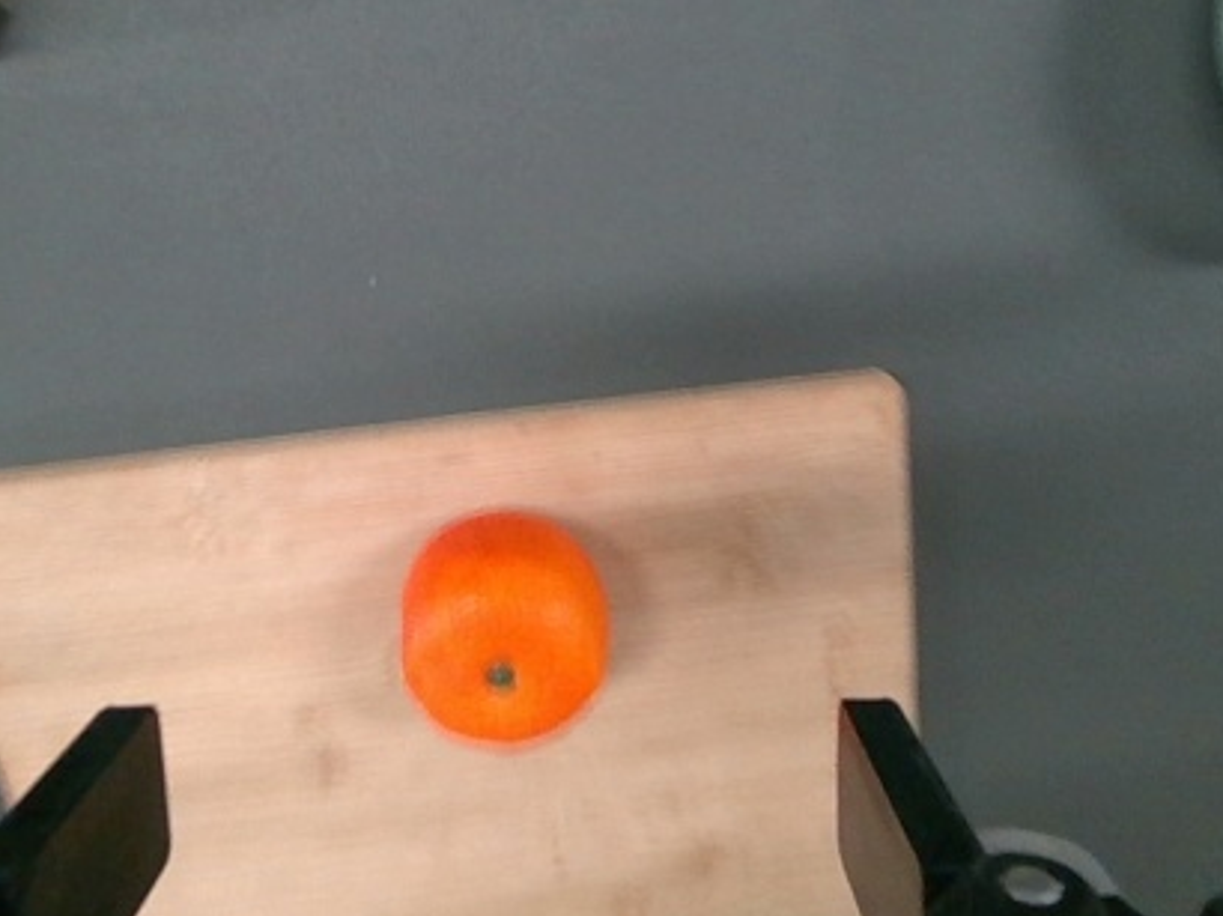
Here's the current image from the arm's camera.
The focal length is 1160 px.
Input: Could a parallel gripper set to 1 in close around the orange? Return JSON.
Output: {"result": false}
